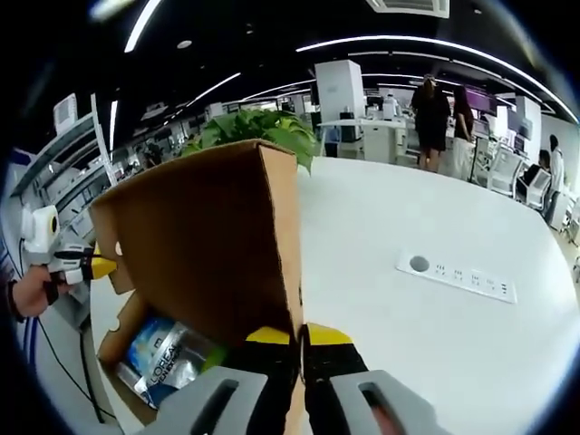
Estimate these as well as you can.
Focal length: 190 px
what is distance between the surface at column 458, row 282 and the surface at column 208, row 363
Report lengths in mm. A rough figure will do. 404
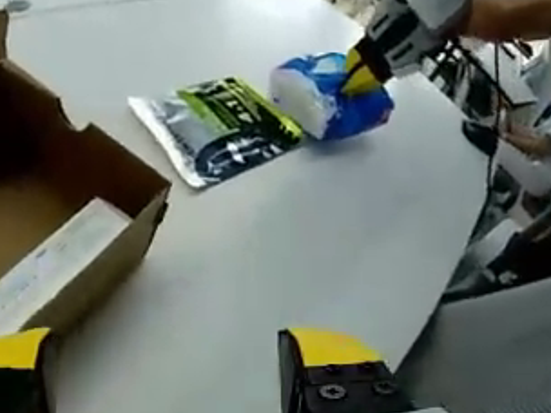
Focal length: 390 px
what is distance between the surface at column 212, row 332 and the surface at column 209, row 279
Report lengths in mm. A rough figure will do. 41
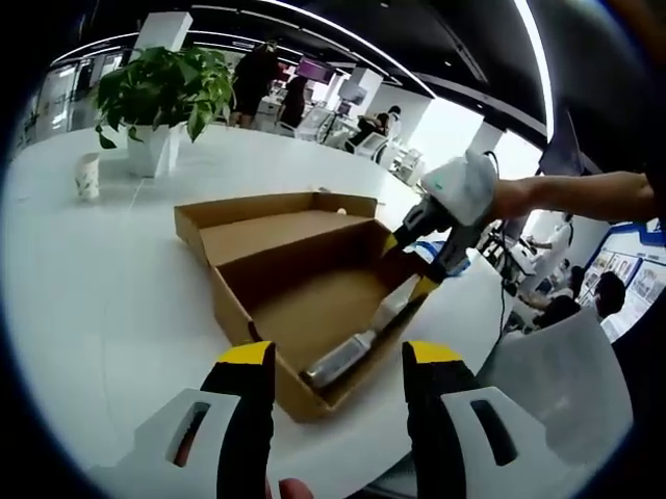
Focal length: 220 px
what is distance between the surface at column 282, row 128 and the surface at column 186, row 141
Report lengths in mm. A rough figure will do. 2300
